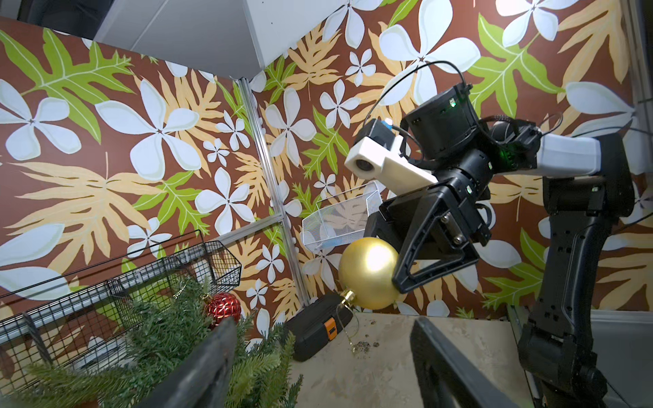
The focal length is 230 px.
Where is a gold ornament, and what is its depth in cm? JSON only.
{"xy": [368, 261], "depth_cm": 18.2}
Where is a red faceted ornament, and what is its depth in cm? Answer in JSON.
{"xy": [223, 306], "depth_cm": 32.0}
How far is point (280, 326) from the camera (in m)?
0.350
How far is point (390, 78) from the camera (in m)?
0.672
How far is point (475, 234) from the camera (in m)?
0.200
